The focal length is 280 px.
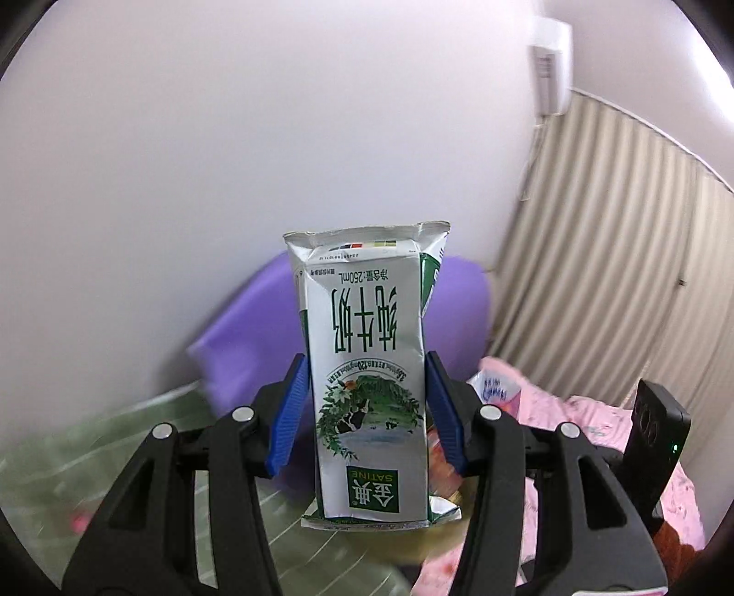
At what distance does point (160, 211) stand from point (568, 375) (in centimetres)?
235.6

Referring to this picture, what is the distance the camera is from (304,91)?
0.276 metres

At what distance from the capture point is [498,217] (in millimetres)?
1327

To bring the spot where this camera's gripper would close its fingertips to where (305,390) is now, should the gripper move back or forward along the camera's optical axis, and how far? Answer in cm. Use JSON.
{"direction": "back", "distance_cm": 2.3}

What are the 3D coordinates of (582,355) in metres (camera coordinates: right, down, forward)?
(1.575, 0.428, 1.562)

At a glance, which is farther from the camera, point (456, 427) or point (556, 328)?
point (556, 328)

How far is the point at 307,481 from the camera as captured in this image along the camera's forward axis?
1.070 ft

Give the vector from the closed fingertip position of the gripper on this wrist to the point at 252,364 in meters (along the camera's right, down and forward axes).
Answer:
(-0.132, 0.044, 0.176)

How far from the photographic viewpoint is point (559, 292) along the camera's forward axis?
1632 millimetres

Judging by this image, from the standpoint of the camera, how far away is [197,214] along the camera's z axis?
0.255m

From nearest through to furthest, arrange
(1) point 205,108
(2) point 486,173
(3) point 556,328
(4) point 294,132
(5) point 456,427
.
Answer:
(5) point 456,427 < (1) point 205,108 < (4) point 294,132 < (2) point 486,173 < (3) point 556,328

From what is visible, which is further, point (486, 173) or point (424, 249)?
point (486, 173)

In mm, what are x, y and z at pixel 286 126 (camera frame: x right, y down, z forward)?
(-94, -205, 285)

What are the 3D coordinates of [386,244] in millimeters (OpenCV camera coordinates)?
(9, -23, 120)

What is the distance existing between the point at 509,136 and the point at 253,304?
121.2 centimetres

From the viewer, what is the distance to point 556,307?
1672 mm

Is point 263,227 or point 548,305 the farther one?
point 548,305

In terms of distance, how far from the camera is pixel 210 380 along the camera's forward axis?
246mm

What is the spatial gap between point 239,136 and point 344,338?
266 millimetres

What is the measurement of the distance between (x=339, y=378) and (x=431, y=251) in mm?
67

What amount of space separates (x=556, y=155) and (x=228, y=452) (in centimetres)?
211.8

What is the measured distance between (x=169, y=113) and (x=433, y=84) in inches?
19.76

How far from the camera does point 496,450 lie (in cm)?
6.1

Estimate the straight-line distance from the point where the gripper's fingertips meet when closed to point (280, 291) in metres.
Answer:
0.226

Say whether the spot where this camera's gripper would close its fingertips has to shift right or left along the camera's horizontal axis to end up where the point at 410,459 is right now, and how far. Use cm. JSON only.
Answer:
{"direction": "right", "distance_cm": 1.9}

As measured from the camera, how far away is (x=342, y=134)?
0.355 m

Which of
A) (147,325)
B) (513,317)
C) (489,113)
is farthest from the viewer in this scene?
(513,317)
